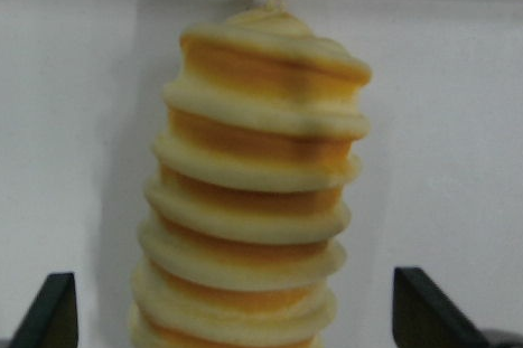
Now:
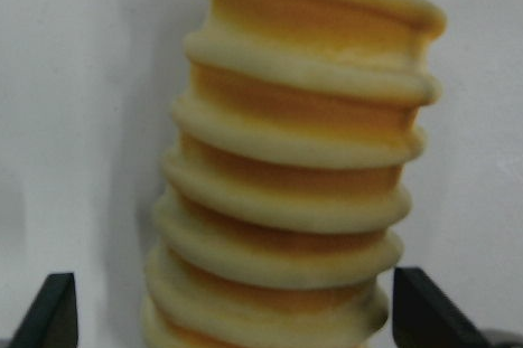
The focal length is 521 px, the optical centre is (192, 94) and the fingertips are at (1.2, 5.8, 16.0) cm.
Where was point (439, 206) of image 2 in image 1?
[379, 219]
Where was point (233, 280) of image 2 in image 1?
[205, 284]
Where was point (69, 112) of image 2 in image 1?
[66, 147]
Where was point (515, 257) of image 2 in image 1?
[447, 261]
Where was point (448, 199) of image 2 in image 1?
[386, 213]
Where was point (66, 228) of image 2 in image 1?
[62, 246]
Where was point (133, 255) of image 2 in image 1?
[121, 268]
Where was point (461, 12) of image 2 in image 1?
[391, 60]
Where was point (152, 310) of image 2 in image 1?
[138, 314]
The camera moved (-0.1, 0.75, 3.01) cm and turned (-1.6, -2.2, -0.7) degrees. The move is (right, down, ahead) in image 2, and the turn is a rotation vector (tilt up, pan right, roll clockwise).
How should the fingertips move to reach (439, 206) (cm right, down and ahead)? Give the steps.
In image 1: (379, 219)
Lens distortion: small
Corrected for the turn = (379, 219) rotated by (1.6, 2.2, 0.7) degrees = (399, 208)
Shift in x = 399 − 439 = -40 px
Pixels from centre = 399 − 192 = 207 px
Depth = (focal length × move right − pixels from centre × move ahead) ÷ shift = (521 × (-0.1) − 207 × 3.01) ÷ (-40) = (-52.1 − 623.07) ÷ (-40) = -675.17 ÷ (-40) = 16.9 cm
Right of the camera = (x − centre x) × depth ÷ focal length = (439 − 192) × 16.9 ÷ 521 = 8.0 cm
Down from the camera = (y − centre y) × depth ÷ focal length = (206 − 94) × 16.9 ÷ 521 = 3.6 cm
Offset = (right, down, depth) − fingertips = (8.0, 3.6, 16.9) − (1.2, 5.8, 16.0) = (6.8, -2.2, 0.9) cm
Between the fingers? no
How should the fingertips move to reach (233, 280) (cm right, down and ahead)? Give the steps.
In image 1: (205, 284)
Lens distortion: small, but the point shifts too little to triangulate reliably
Depth ≈ 11.8 cm
Right of the camera = (x − centre x) × depth ÷ focal length = (233 − 192) × 11.8 ÷ 521 = 0.9 cm
Down from the camera = (y − centre y) × depth ÷ focal length = (280 − 94) × 11.8 ÷ 521 = 4.2 cm
Offset = (right, down, depth) − fingertips = (0.9, 4.2, 11.8) − (1.2, 5.8, 16.0) = (-0.3, -1.6, -4.2) cm
Between the fingers? no
